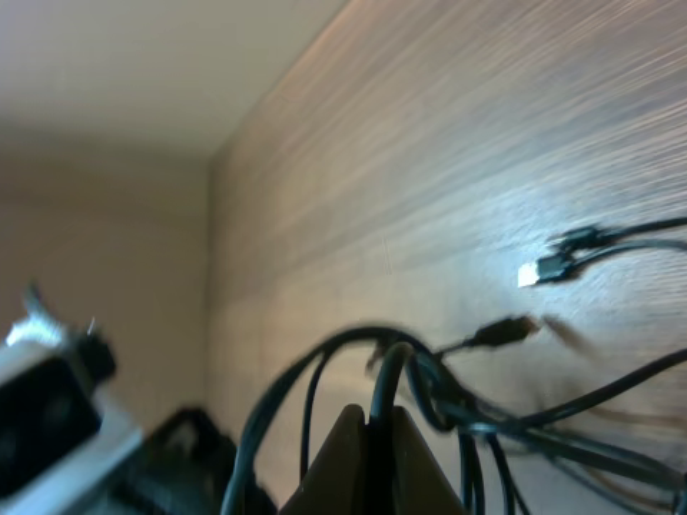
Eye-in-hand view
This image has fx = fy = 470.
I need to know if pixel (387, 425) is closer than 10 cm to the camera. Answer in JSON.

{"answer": true}

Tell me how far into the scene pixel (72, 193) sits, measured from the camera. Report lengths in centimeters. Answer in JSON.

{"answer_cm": 76.2}

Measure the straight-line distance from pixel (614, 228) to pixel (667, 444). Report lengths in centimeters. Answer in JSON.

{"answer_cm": 10.2}

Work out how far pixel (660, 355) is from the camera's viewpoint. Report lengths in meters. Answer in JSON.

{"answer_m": 0.201}

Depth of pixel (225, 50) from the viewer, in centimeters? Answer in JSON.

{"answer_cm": 55.3}

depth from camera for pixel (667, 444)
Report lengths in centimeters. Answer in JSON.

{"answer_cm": 19.6}

